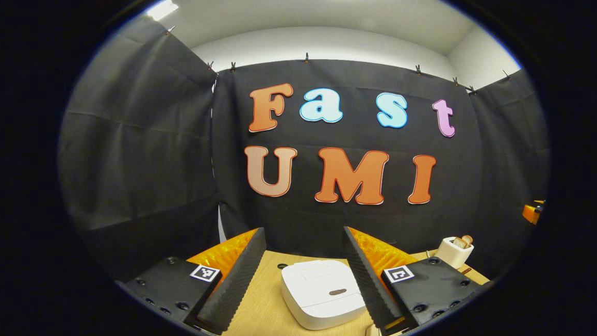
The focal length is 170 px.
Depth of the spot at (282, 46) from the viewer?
Maybe 83.8 centimetres.
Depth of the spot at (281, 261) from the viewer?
Maybe 73.1 centimetres.
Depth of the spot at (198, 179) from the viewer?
Maybe 79.9 centimetres.
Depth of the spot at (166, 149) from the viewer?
Maybe 58.2 centimetres.
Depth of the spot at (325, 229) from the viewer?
Maybe 79.6 centimetres.
